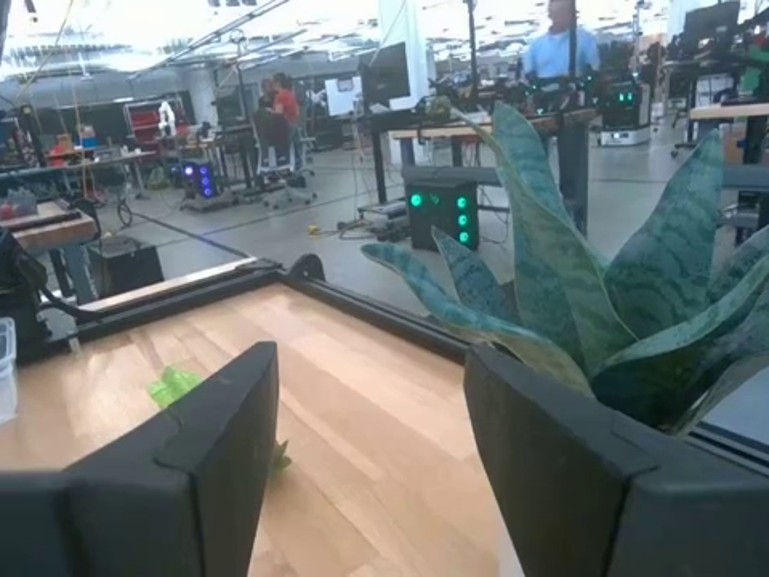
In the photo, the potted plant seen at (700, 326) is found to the right of the gripper.
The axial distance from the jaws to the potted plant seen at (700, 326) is 2 in.
